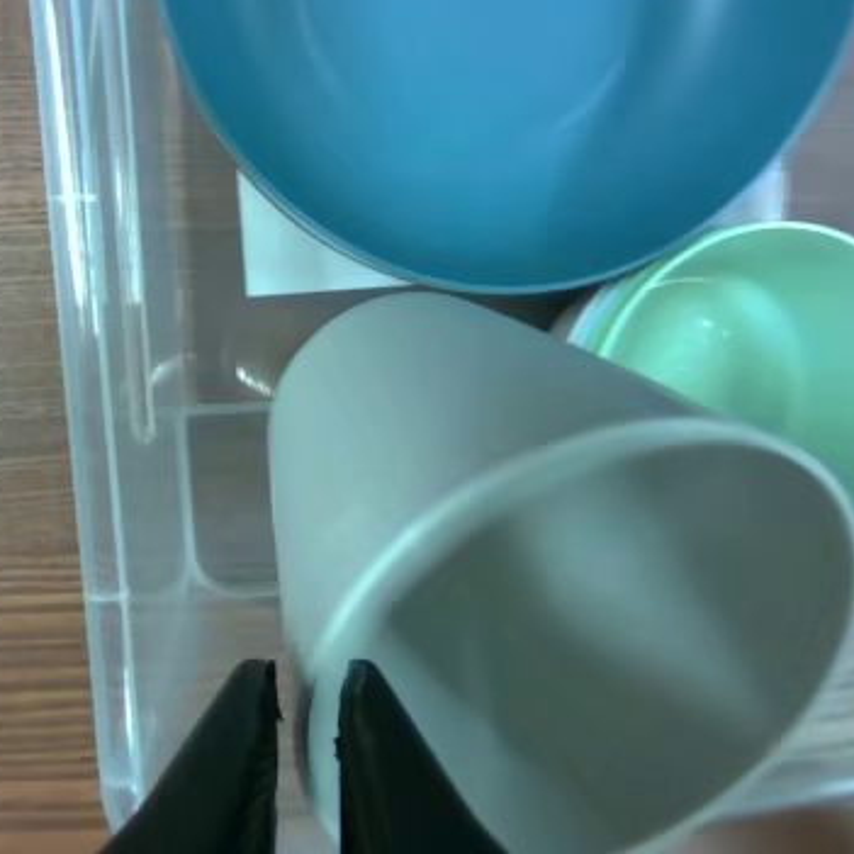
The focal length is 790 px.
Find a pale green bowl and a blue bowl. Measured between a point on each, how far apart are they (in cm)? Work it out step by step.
Pale green bowl: at (770, 322), depth ≈ 28.2 cm
Blue bowl: at (499, 127), depth ≈ 27.8 cm
Offset in the image plane ≈ 12.0 cm
Depth offset = 28.2 − 27.8 = 0.4 cm
Straight-line distance = √(offset in the image plane² + depth offset²) = √(12.0² + 0.4²) = 12.0 cm
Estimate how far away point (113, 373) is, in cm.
29.0
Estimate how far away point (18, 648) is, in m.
0.30
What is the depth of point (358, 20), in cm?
27.0
